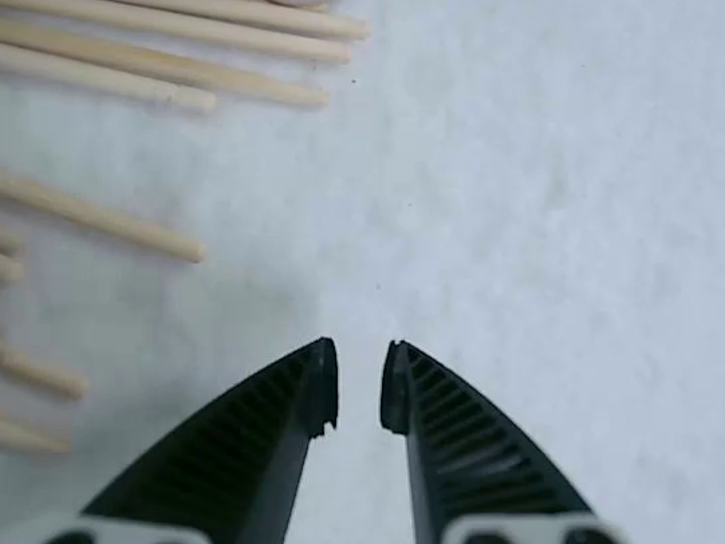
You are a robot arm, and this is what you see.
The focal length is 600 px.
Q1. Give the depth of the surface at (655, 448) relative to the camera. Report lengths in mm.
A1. 248 mm from the camera.

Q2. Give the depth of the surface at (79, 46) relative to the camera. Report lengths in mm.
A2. 190 mm from the camera.

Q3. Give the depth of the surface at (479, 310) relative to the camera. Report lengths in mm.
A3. 229 mm from the camera.

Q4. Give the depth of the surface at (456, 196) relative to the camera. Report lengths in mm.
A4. 231 mm from the camera.

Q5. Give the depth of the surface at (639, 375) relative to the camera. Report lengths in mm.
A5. 249 mm from the camera.

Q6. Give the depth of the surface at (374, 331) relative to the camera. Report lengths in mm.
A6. 215 mm from the camera.

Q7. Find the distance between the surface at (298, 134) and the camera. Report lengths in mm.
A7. 212 mm or so.

